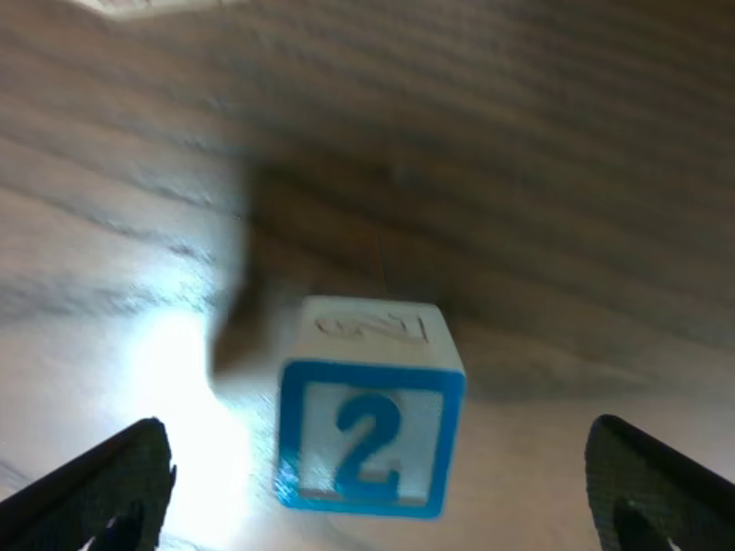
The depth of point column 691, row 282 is 10.7 centimeters.
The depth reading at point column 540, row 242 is 10.5 centimeters.
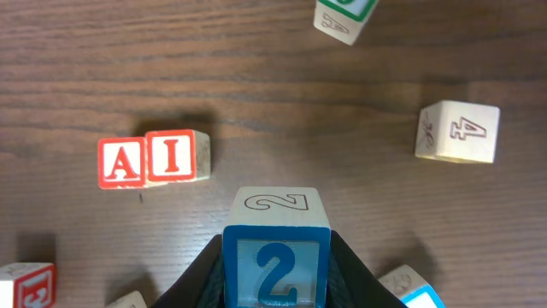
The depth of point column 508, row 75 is 17.8 centimeters.
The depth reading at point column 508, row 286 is 17.2 centimeters.
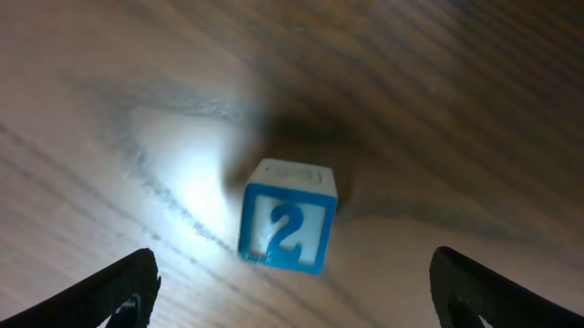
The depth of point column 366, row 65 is 11.0 centimeters.
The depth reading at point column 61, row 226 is 13.9 centimeters.
